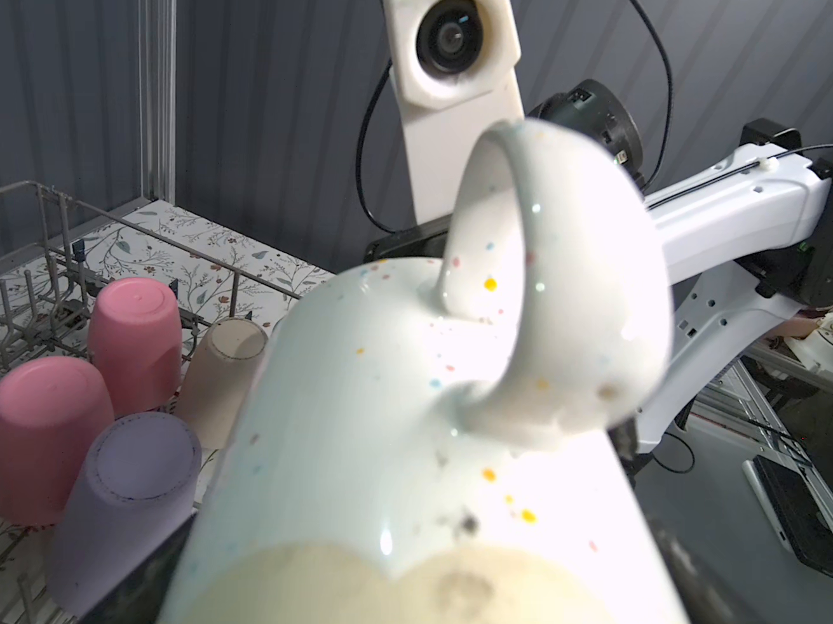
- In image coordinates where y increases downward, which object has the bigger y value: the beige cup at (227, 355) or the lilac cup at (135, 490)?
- The lilac cup
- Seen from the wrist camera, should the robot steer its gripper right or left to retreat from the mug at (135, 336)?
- Right
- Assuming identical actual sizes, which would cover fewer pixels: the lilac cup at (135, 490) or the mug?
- The mug
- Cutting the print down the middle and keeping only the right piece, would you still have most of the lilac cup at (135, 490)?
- No
